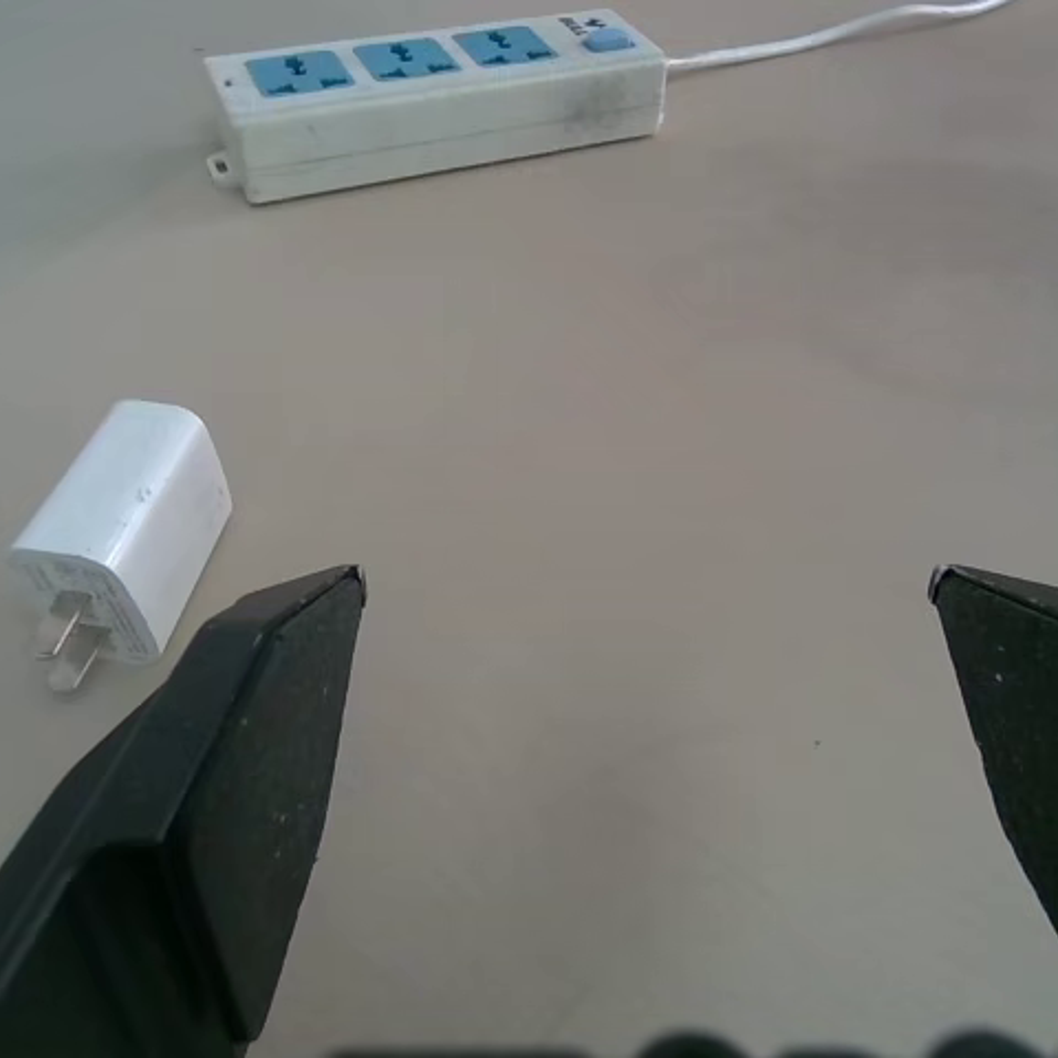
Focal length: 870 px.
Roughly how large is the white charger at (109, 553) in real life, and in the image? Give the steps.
True size ≈ 6.2 cm
Endpoints: (49, 677), (180, 408)
Size in the image = √((180 - 49)² + (677 - 408)²) = 299 px
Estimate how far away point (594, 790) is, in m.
0.16
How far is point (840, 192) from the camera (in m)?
0.34
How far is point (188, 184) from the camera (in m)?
0.31
